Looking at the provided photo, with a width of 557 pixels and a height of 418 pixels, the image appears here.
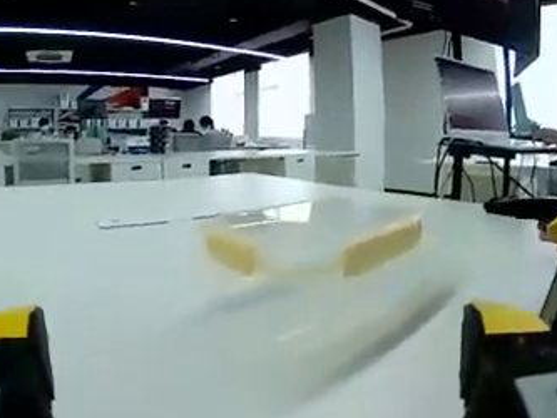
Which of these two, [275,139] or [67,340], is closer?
[67,340]

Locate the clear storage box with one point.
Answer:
(315, 251)

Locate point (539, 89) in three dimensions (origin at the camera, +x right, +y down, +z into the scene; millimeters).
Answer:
(3406, -1336, 3435)

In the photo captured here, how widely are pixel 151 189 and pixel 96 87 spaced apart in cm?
577.6

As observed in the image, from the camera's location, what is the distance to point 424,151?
484.2cm

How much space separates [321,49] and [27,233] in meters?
4.798

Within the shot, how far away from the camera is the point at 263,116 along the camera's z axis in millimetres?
5917

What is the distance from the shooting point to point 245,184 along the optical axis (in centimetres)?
115.4

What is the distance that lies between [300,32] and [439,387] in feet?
18.754

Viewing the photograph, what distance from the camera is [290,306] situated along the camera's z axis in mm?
323

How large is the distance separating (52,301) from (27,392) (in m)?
0.275

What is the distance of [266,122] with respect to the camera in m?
5.887

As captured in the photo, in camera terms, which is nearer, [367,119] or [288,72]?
[367,119]

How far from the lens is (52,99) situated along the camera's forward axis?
5238 mm

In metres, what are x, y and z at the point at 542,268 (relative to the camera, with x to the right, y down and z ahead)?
(0.328, 0.090, 0.347)

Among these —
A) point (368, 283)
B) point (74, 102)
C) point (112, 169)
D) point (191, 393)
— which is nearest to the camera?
point (191, 393)

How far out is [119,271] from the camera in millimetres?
379

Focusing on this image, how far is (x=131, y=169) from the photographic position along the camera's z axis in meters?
2.363
